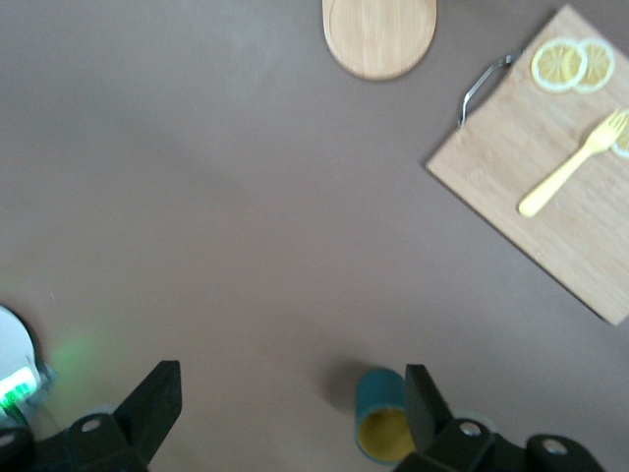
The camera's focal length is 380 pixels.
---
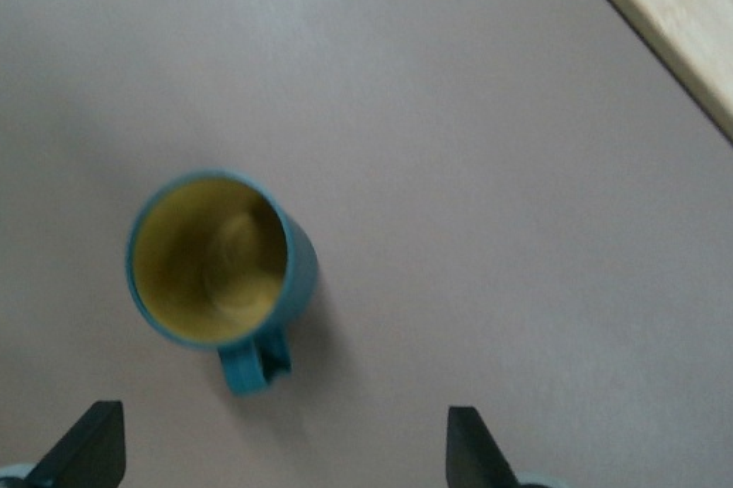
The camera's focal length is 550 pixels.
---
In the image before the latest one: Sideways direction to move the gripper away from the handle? left
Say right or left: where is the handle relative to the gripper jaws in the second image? left
